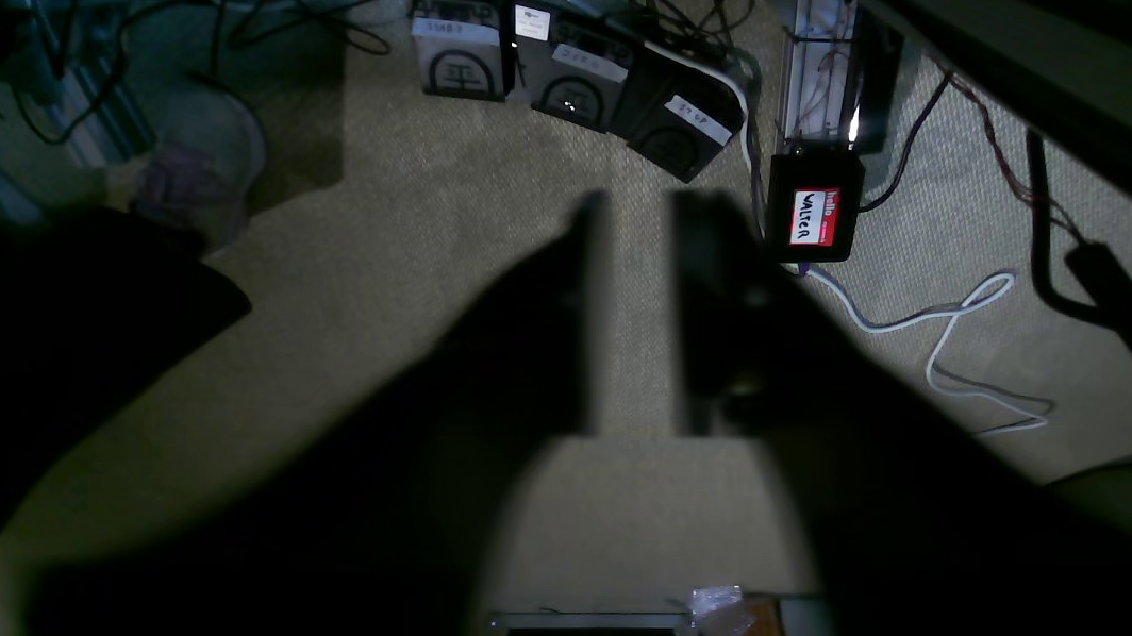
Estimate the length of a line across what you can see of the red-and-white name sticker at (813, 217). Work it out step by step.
True size ≈ 6.2 cm
Opposite edges: (811, 245), (817, 189)
Size in pixels = √((817 − 811)² + (245 − 189)²) = 56 px
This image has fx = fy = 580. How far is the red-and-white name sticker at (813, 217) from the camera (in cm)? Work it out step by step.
Distance = focal length × true size ÷ size in pixels = 580 × 6.2 ÷ 56 = 64.2 cm
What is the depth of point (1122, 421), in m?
0.888
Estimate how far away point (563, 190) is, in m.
0.667
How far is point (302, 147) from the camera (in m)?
0.633
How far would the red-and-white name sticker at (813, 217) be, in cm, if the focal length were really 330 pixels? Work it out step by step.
Distance = focal length × true size ÷ size in pixels = 330 × 6.2 ÷ 56 = 36.5 cm
